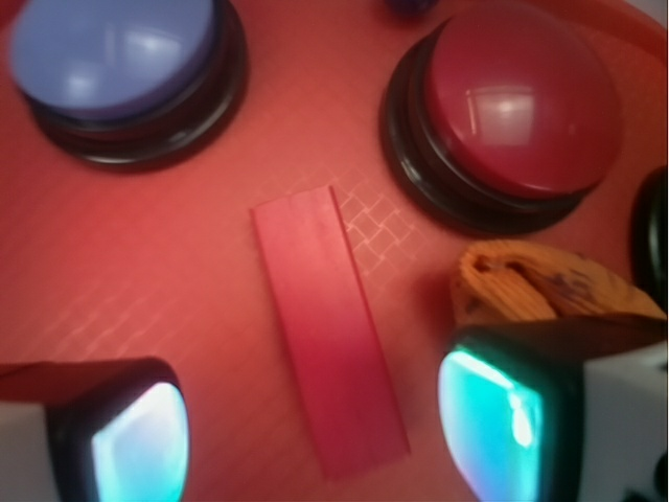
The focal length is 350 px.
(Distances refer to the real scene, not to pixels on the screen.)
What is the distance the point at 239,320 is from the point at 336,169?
67 mm

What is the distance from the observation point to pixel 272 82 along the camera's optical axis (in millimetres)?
137

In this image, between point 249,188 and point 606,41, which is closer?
point 249,188

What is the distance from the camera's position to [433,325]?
0.127 metres

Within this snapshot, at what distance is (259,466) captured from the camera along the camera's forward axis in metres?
0.117

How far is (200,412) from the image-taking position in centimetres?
11.8

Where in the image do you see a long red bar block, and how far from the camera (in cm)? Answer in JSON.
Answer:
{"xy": [327, 331], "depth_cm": 11.1}

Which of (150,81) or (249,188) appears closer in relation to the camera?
(150,81)

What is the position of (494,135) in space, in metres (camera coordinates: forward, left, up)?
(0.103, -0.054, 0.037)

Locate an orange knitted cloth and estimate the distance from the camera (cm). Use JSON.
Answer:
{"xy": [544, 282], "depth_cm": 8.9}

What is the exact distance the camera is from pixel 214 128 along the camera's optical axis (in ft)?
0.418

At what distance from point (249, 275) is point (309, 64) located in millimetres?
90

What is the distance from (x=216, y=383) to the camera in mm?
120

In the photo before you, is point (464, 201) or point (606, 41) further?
point (606, 41)

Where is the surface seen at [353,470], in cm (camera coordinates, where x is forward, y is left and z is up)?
(10.6, -1.1, -6.8)

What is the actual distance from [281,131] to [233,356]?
8.7 cm

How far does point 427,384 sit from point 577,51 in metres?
0.129

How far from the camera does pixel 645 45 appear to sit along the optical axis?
15.6 cm

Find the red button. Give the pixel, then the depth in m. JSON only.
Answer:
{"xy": [512, 106], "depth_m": 0.104}

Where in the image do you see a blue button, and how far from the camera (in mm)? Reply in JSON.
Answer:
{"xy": [116, 64], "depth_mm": 100}

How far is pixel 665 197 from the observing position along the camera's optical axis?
12.6 cm
